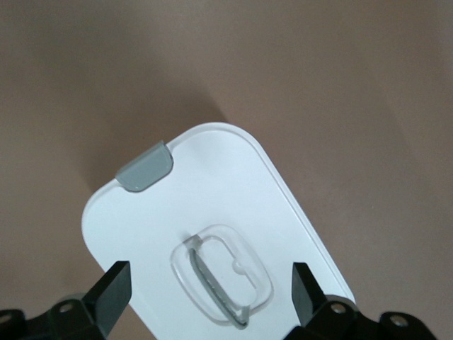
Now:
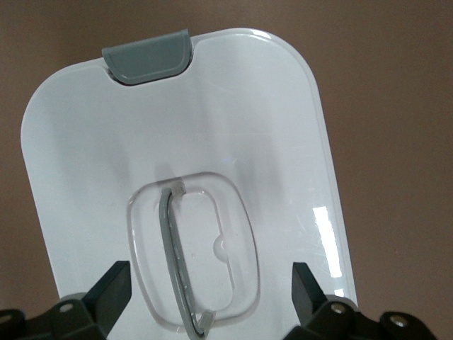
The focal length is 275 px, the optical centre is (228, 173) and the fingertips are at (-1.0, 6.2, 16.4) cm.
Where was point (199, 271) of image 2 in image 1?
[229, 285]
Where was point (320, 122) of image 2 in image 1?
[272, 171]
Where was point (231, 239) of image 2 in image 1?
[242, 259]
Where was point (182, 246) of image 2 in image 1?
[213, 275]
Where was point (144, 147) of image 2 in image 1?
[166, 225]
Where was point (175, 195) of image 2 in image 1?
[196, 246]
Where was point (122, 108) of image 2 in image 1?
[142, 206]
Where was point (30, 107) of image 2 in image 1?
[84, 226]
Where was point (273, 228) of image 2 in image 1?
[266, 243]
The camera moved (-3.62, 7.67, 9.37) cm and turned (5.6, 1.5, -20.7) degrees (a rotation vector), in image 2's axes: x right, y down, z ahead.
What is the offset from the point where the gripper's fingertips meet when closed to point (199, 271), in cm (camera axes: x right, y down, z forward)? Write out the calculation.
Same point in image 1: (229, 285)
Lens distortion: small
With the camera's turn undone = (229, 285) rotated by (-5.6, -1.5, 20.7) degrees = (175, 309)
Disparity in y = 309 - 271 = 38 px
Pixels from centre = 309 - 173 = 136 px
Depth = (focal length × move down - pixels from centre × move ahead) / disparity = (275 × 7.67 - 136 × 9.37) / 38 = (2109.25 - 1274.32) / 38 = 834.93 / 38 = 22.0 cm
Right of the camera = (x - centre x) × depth / focal length = (199 - 228) × 22.0 / 275 = -2.3 cm
Down from the camera = (y - centre y) × depth / focal length = (271 - 173) × 22.0 / 275 = 7.8 cm
From the fingertips = (right, down, depth) - fingertips = (-2.3, 7.8, 22.0) - (-1.0, 6.2, 16.4) = (-1.3, 1.6, 5.6) cm
Would closing now pinch that exact spot? no
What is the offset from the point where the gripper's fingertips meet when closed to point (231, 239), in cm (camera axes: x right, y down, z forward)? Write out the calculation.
Same point in image 1: (242, 259)
Lens distortion: small
With the camera's turn undone = (242, 259) rotated by (-5.6, -1.5, 20.7) degrees = (198, 287)
Disparity in y = 287 - 239 = 48 px
Pixels from centre = 287 - 173 = 114 px
Depth = (focal length × move down - pixels from centre × move ahead) / disparity = (275 × 7.67 - 114 × 9.37) / 48 = (2109.25 - 1068.18) / 48 = 1041.07 / 48 = 21.7 cm
Right of the camera = (x - centre x) × depth / focal length = (231 - 228) × 21.7 / 275 = 0.2 cm
Down from the camera = (y - centre y) × depth / focal length = (239 - 173) × 21.7 / 275 = 5.2 cm
From the fingertips = (right, down, depth) - fingertips = (0.2, 5.2, 21.7) - (-1.0, 6.2, 16.4) = (1.2, -1.0, 5.3) cm
Would closing now pinch that exact spot? no
